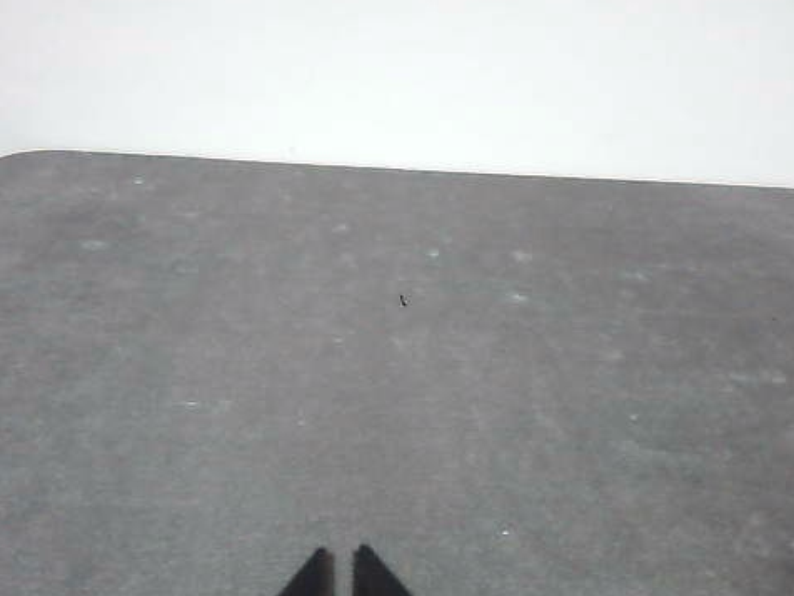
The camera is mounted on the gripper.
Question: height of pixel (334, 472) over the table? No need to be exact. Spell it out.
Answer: Zero centimetres.

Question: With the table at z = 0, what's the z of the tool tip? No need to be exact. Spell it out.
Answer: Twelve centimetres.

